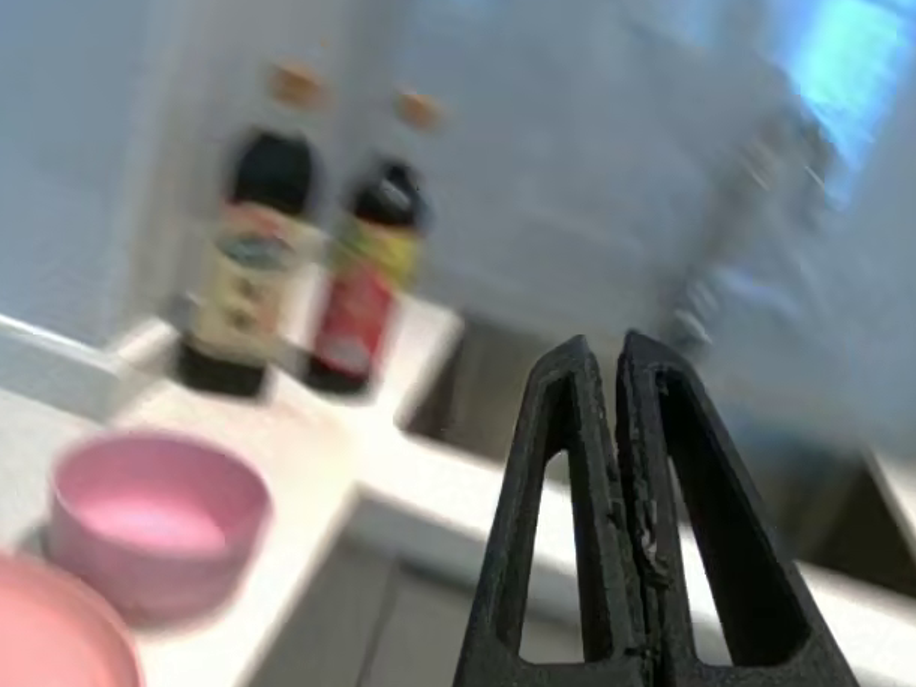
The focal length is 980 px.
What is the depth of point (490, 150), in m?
1.156
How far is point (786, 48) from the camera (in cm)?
107.6
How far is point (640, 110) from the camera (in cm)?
111.9
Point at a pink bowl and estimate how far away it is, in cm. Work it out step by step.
Position in the image: (162, 504)
Edge pixels: (54, 474), (245, 569)
Span in pixels = √((245 − 54)² + (569 − 474)²) = 213 px
True span ≈ 11.0 cm
Depth = focal length × true span ÷ span in pixels = 980 × 11.0 ÷ 213 = 50.6 cm
